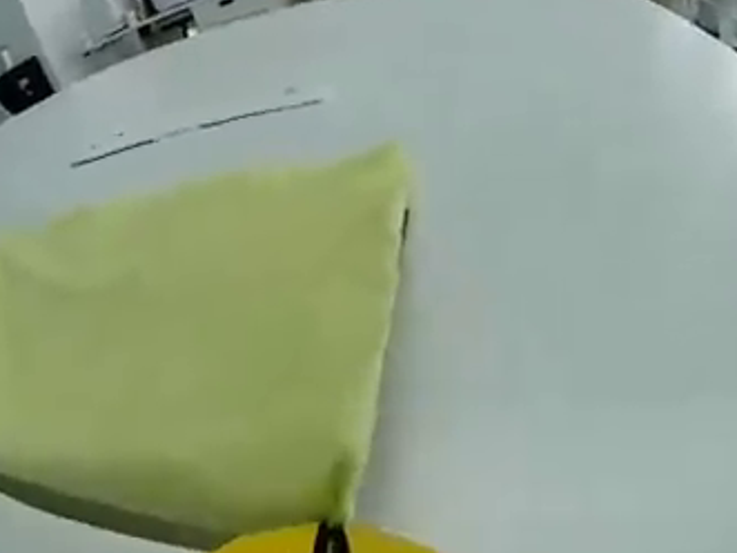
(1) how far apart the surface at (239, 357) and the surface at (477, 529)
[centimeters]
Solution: 10.4
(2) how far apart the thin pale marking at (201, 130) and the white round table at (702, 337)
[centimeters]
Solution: 40.6
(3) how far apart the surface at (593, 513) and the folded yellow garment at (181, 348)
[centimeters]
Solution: 16.4
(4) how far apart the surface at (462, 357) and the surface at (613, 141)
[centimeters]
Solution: 18.3
